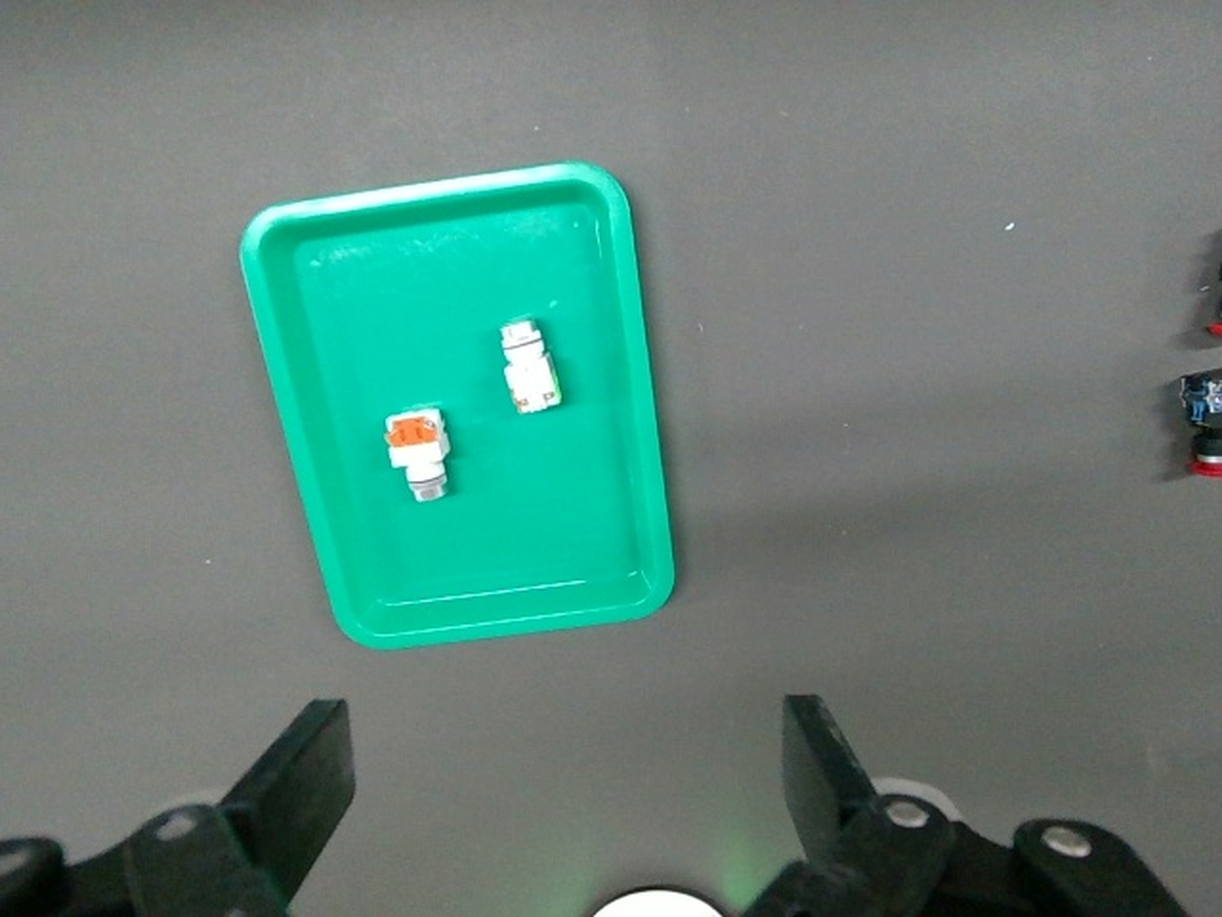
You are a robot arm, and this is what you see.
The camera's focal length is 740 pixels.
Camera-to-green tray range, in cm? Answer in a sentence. The depth is 52.6 centimetres.
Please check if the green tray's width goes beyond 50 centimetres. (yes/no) No.
